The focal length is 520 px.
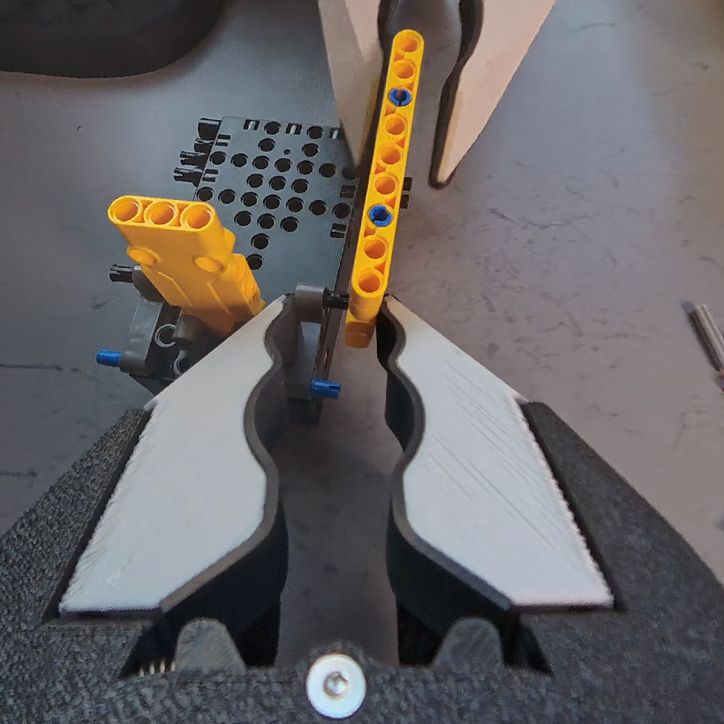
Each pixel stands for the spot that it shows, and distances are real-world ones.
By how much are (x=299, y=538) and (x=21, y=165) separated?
0.195 m

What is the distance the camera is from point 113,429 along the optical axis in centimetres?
8.7

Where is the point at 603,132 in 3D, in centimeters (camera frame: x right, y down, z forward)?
(9.6, -9.3, 21.2)

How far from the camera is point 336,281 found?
159 millimetres

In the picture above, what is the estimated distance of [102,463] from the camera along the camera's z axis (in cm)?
8.1

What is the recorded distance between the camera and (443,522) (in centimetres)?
7.4

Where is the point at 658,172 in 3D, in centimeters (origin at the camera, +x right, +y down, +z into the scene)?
(11.4, -7.4, 20.4)

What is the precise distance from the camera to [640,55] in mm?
226

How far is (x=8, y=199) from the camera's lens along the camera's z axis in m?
0.207

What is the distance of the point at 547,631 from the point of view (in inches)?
2.44

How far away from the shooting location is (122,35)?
21.7 centimetres

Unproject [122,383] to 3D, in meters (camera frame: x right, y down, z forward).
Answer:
(-0.085, 0.007, 0.178)

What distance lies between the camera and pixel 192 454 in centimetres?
8.3
